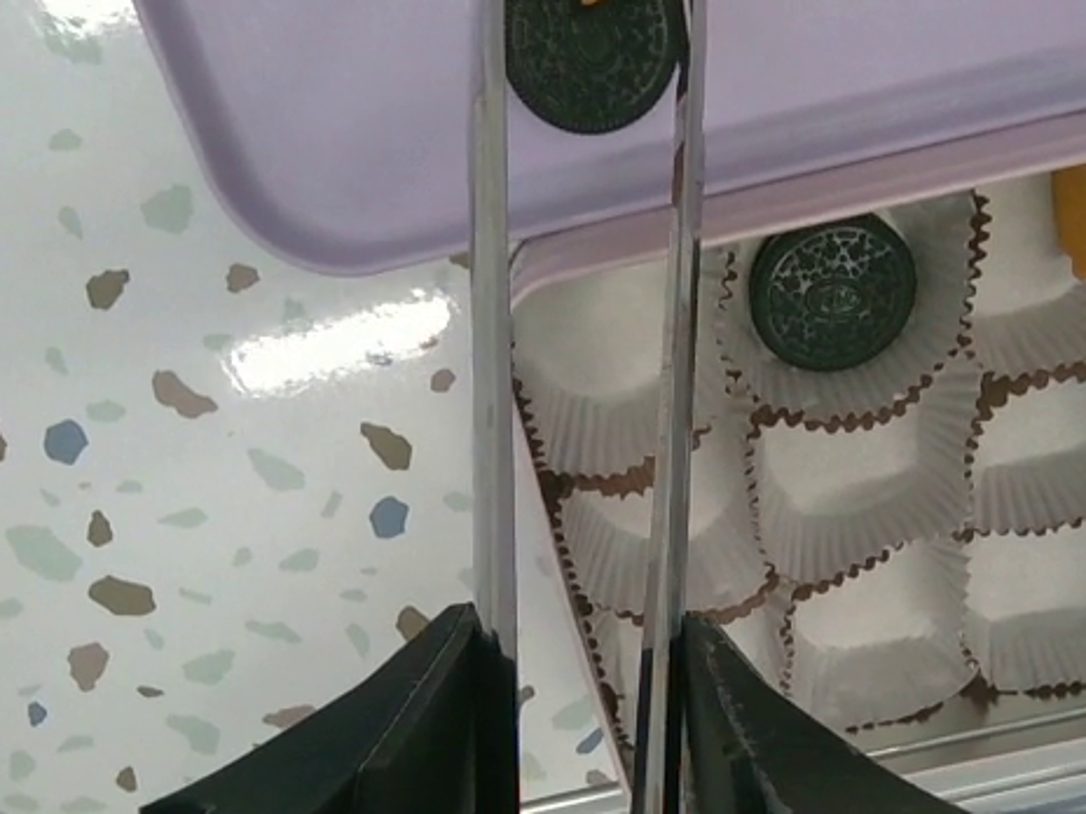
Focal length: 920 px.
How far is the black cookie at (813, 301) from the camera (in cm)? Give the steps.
Real size ≈ 4.5 cm
Edge pixels: (753, 315), (915, 279)
Size in pixels = √((915 − 753)² + (315 − 279)²) = 166 px
Depth = focal length × real size ÷ size in pixels = 920 × 4.5 ÷ 166 = 24.9 cm
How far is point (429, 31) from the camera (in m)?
0.23
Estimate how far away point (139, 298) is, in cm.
26.0
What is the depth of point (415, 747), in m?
0.10
